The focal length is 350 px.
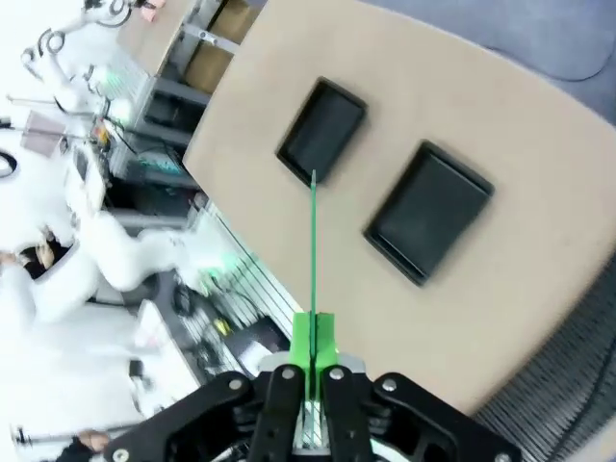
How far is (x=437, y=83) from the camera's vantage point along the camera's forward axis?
0.516 meters

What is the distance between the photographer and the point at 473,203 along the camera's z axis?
480mm

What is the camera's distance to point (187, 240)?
3.167 ft

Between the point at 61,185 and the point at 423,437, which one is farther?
the point at 61,185

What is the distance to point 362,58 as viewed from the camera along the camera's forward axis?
606 mm

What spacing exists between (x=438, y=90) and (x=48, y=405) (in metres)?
2.789

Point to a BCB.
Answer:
[313,245]

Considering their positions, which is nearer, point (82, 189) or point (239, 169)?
point (239, 169)

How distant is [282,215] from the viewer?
0.722m

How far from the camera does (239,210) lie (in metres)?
0.807

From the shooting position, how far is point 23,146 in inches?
84.46

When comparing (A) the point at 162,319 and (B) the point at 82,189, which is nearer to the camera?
(A) the point at 162,319

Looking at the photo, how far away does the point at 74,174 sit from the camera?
2.143 metres

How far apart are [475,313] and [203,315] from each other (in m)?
0.891

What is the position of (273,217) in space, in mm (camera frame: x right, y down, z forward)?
(-73, -50, 737)

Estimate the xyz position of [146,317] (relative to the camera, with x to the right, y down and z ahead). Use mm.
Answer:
(-678, 325, 1318)

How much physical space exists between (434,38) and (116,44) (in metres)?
2.509

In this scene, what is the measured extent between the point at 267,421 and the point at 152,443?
0.103 ft
